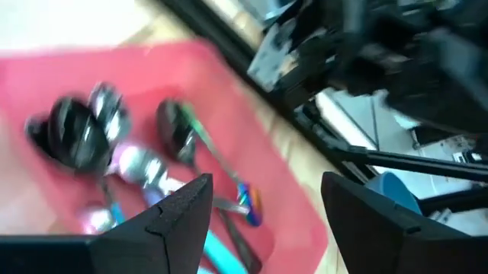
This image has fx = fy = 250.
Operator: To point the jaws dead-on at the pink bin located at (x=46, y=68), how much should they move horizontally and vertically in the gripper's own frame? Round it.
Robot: left 14 cm, up 4 cm
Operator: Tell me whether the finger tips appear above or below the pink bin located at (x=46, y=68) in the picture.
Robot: below
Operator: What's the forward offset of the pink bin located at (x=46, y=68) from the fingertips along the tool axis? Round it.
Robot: 7 cm
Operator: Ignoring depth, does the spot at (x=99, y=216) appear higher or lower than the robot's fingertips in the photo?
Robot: lower
